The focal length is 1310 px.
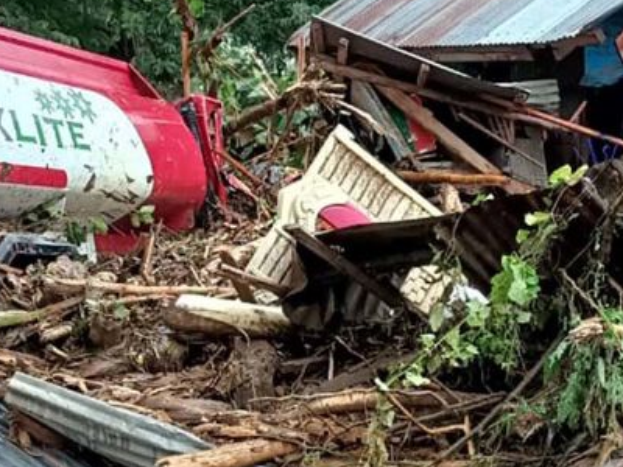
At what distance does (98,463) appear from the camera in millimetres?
5994

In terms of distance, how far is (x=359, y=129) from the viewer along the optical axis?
1156 centimetres

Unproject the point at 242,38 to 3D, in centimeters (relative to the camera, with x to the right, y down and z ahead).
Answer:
(-95, -275, 1906)

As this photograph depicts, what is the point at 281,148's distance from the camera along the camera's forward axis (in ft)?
35.6

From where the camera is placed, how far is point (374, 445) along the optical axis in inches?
215

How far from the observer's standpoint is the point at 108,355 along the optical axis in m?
6.92

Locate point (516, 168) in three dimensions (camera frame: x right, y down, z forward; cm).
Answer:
(177, -56, 1125)

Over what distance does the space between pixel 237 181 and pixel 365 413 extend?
4.64 meters

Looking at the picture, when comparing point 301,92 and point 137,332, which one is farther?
point 301,92

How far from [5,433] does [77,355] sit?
98cm

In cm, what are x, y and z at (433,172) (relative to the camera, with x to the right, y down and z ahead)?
(92, -46, 985)

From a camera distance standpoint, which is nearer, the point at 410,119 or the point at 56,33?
the point at 410,119

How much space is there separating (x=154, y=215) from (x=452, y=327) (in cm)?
396

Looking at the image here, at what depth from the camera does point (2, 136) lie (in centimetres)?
795

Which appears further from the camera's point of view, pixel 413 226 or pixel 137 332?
pixel 137 332

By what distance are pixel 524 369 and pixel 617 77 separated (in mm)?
6697

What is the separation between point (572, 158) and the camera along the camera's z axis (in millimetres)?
11059

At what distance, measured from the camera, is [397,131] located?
1109 centimetres

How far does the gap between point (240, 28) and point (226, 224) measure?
9789 millimetres

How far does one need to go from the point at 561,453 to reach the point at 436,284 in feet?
4.41

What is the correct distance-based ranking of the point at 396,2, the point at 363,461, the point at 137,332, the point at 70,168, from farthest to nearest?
the point at 396,2 → the point at 70,168 → the point at 137,332 → the point at 363,461

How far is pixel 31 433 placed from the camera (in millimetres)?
6081

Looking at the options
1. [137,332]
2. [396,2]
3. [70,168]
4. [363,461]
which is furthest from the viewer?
[396,2]
